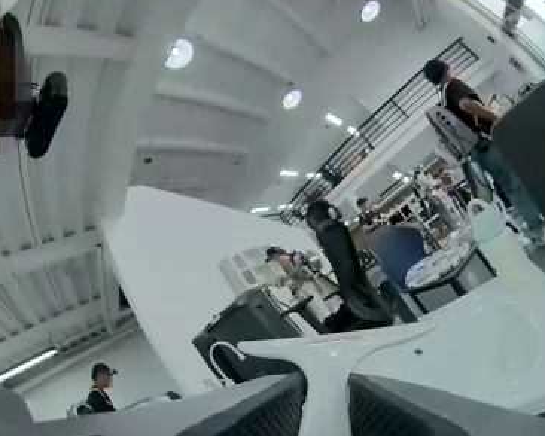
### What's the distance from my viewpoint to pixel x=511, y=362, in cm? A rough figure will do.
18

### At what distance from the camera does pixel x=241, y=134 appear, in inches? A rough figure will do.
233

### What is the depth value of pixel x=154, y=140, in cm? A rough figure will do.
487

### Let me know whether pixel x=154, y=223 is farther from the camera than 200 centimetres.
Yes

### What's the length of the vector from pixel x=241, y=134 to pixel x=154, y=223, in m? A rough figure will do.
3.68

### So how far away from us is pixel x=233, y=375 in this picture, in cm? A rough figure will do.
163

